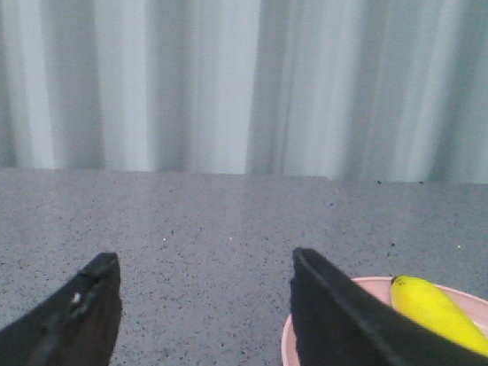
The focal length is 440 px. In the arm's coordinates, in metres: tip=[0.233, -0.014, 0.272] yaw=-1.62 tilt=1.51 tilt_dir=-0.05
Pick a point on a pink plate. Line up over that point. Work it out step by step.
Pink plate: at (376, 285)
Where the gripper would land: below the image
Error right in the image ≈ 0.166 m
Error up in the image ≈ 0.212 m
Image right, in the arm's axes = (cos(yaw), sin(yaw)) = (cos(-1.62), sin(-1.62)) = (-0.049, -0.999)
Image up, in the arm's axes = (-sin(yaw), cos(yaw)) = (0.999, -0.049)
Move = error right × image right + error up × image up = 0.166 × (-0.049, -0.999) + 0.212 × (0.999, -0.049) = (0.204, -0.176) m
New position = tip + move = (0.233, -0.014) + (0.204, -0.176) = (0.437, -0.190) m
Length of the move = √(0.204² + (-0.176)²) = 0.269 m
Already lined up (within 0.02 m)? 0.269 ≥ 0.02, so no
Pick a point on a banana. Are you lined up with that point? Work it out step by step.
Banana: at (415, 297)
Where the gripper would land: below the image
Error right in the image ≈ 0.177 m
Error up in the image ≈ 0.175 m
Image right, in the arm's axes = (cos(yaw), sin(yaw)) = (cos(-1.62), sin(-1.62)) = (-0.049, -0.999)
Image up, in the arm's axes = (-sin(yaw), cos(yaw)) = (0.999, -0.049)
Move = error right × image right + error up × image up = 0.177 × (-0.049, -0.999) + 0.175 × (0.999, -0.049) = (0.166, -0.185) m
New position = tip + move = (0.233, -0.014) + (0.166, -0.185) = (0.399, -0.199) m
Length of the move = √(0.166² + (-0.185)²) = 0.249 m
Lined up (within 0.02 m)? 0.249 ≥ 0.02, so no
